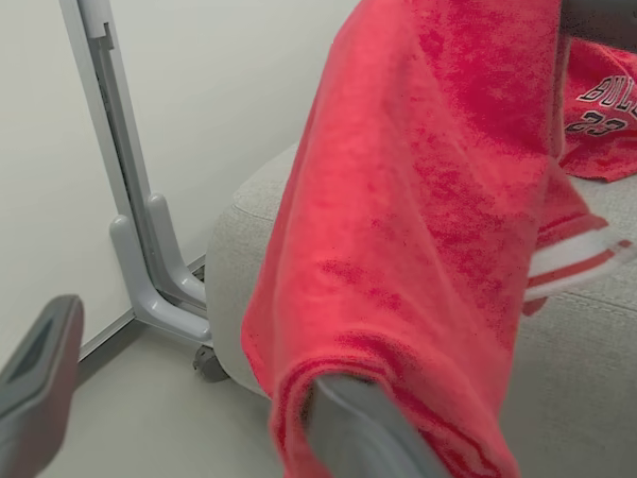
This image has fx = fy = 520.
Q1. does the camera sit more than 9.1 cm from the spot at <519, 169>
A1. yes

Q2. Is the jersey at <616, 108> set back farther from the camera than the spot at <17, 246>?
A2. no

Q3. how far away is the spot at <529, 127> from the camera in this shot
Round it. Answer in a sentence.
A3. It's about 17 cm away.

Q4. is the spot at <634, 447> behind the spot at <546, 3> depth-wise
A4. yes

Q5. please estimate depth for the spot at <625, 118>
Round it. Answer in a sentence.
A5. It's 44 cm away.

